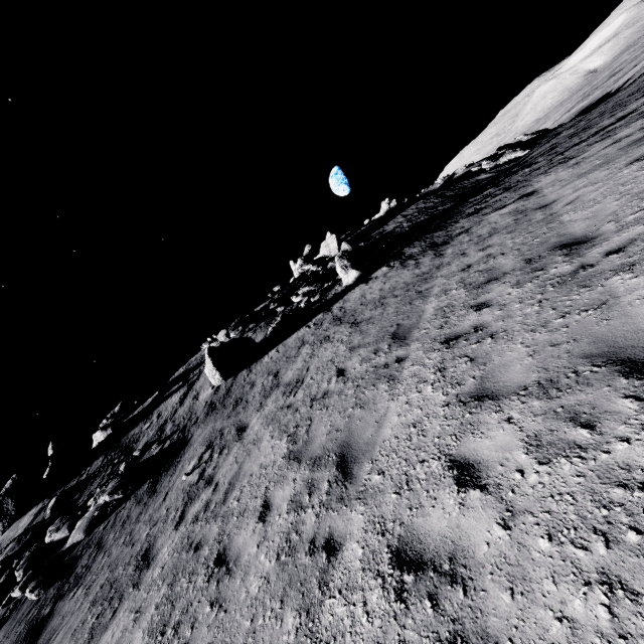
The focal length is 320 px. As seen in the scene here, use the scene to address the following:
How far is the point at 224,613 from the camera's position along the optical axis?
4.50m

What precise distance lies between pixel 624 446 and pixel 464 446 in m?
1.53

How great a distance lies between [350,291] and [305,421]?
11.2m

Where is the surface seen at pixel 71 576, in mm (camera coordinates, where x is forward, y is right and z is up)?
(10055, -7808, -7934)

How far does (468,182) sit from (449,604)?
3317 cm

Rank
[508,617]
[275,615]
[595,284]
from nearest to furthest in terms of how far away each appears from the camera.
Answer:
[508,617] → [275,615] → [595,284]

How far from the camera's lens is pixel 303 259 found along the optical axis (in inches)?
1492

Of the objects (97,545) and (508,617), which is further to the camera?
(97,545)

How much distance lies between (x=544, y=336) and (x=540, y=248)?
11.8 ft

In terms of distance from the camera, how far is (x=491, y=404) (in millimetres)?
3975

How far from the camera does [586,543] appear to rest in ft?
7.14

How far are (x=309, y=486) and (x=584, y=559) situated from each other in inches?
166

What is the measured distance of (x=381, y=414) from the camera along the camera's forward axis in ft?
19.5

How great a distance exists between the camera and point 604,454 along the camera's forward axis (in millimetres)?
2549

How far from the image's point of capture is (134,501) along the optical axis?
11828 mm

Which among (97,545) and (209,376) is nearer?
(97,545)

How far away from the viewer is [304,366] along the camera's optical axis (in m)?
12.1

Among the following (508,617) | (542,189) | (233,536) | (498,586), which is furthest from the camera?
(542,189)

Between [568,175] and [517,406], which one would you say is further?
[568,175]

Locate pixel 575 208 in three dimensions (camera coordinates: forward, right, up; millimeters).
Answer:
(7391, 5809, 2598)

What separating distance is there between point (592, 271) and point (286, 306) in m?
20.5

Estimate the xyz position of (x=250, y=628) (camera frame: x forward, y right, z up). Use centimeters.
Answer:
(396, -89, -377)

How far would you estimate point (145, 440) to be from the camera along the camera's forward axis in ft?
55.4
